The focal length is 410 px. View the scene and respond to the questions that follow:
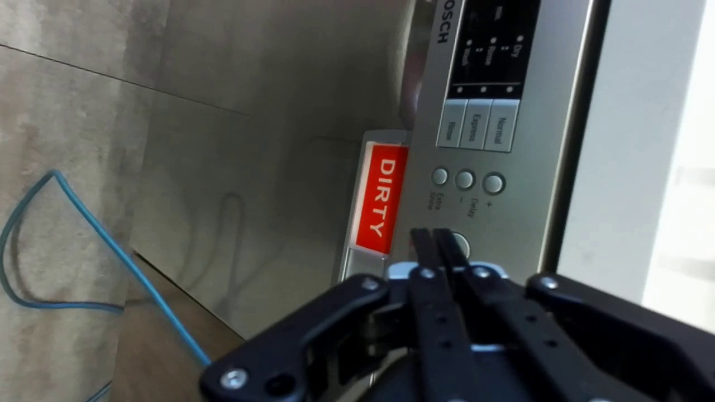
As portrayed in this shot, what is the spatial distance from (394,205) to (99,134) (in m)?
0.67

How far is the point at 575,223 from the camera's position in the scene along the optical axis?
0.20m

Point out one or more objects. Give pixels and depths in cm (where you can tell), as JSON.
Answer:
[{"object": "red DIRTY sign", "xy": [382, 197], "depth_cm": 29.1}, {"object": "big round button", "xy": [463, 244]}, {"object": "dark display", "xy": [494, 51], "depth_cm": 23.6}]

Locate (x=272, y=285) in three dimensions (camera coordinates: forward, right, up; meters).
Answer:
(0.402, -0.085, -0.080)

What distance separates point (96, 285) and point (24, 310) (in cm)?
10.9

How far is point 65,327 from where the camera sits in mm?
752

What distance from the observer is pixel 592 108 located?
0.20 m

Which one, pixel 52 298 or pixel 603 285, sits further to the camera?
pixel 52 298

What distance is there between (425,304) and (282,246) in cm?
30.9

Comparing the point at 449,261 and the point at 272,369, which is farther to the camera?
the point at 449,261

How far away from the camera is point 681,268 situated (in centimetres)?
18.7

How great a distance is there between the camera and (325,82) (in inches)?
14.74

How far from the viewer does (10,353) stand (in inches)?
27.77

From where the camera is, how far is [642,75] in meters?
0.19

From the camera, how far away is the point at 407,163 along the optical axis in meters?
0.27

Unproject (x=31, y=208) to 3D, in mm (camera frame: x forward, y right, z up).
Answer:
(681, -546, -8)

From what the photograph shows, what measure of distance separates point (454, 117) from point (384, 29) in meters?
0.12

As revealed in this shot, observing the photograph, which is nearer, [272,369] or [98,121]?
[272,369]
